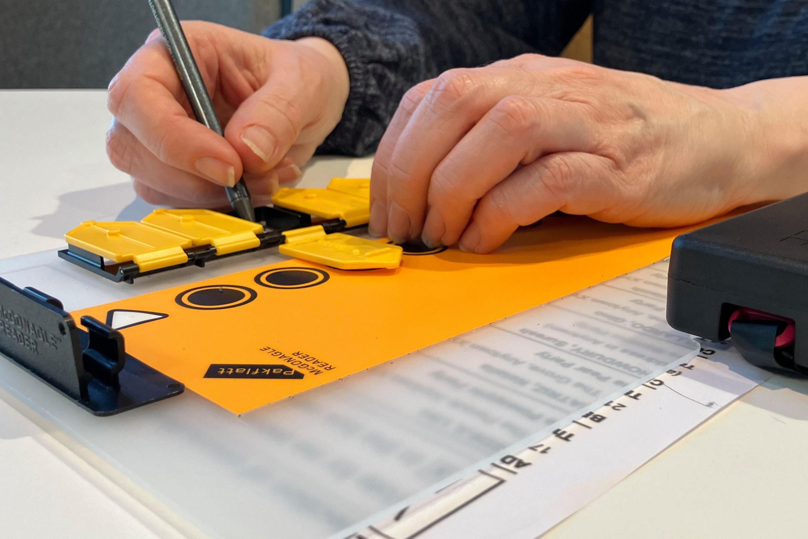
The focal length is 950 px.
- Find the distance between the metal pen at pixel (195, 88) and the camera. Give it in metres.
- It's roughly 0.41 metres from the lens.
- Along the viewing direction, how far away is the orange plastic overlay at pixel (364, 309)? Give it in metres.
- Around 0.29 metres.
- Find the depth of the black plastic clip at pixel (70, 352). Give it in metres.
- Roughly 0.24 metres.
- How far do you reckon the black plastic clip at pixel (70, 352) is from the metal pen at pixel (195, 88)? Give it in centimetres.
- About 20 centimetres apart.
